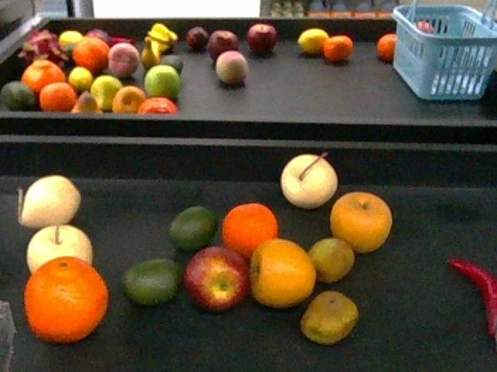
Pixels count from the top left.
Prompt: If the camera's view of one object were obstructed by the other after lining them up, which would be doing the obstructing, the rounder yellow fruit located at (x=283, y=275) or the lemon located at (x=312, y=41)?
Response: the rounder yellow fruit

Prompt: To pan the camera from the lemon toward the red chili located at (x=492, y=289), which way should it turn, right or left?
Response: right

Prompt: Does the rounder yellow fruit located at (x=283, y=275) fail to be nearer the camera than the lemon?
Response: no

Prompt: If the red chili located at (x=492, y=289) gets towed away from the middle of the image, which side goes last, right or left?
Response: left

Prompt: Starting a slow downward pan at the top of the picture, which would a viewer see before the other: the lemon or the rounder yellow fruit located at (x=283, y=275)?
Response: the lemon

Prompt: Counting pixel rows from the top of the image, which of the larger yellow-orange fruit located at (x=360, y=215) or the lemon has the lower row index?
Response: the lemon

